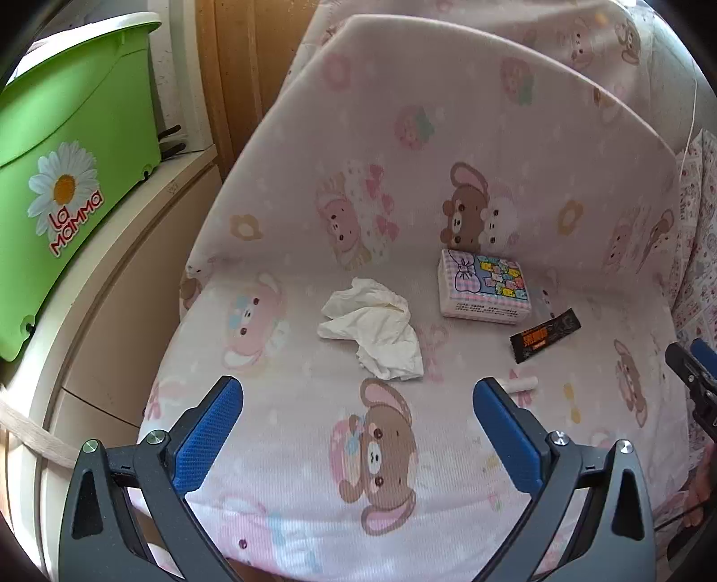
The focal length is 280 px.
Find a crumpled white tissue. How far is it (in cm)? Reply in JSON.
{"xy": [374, 329], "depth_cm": 18.5}
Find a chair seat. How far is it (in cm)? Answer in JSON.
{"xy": [286, 403], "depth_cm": 16.2}
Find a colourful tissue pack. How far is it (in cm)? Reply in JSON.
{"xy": [483, 293], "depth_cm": 18.4}
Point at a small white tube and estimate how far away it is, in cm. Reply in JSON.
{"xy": [521, 385], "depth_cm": 16.5}
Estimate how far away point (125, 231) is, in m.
0.239
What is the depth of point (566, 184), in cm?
15.0
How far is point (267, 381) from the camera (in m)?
0.170
